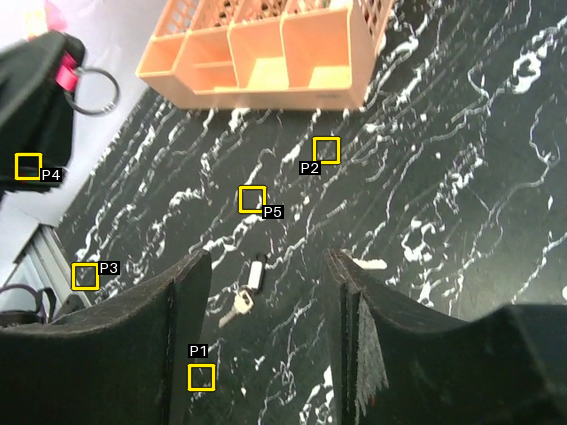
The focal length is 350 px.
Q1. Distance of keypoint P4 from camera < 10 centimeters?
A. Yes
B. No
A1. B

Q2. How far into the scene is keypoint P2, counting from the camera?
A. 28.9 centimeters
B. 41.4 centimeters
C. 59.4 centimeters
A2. B

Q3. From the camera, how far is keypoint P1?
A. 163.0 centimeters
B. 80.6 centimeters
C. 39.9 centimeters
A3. C

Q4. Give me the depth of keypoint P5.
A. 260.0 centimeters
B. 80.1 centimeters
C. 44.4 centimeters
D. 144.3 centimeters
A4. C

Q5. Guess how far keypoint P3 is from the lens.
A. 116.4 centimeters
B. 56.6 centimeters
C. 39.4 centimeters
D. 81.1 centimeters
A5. B

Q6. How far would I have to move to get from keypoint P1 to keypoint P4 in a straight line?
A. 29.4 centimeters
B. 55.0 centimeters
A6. A

